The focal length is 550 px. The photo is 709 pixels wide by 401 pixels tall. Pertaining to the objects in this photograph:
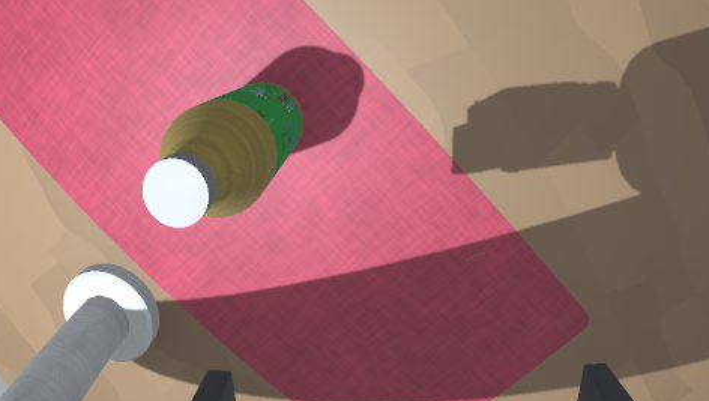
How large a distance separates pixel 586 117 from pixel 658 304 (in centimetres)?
19.0

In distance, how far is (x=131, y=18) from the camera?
0.39 m

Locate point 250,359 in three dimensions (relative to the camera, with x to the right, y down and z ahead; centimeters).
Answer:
(-9.3, 14.0, 46.9)

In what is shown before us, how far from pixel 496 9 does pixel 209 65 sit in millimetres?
215

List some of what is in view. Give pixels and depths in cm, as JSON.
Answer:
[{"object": "bottle", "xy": [223, 153], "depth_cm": 24.8}]

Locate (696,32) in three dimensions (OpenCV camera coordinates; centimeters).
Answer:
(27.2, -13.8, 37.2)

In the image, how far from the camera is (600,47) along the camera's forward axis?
1.250 feet

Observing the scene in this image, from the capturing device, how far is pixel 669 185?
0.41m

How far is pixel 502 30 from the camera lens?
0.38 m

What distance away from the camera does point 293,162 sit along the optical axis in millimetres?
417

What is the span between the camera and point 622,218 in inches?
16.52

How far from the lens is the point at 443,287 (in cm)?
44.2

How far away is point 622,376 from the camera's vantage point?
46.4cm
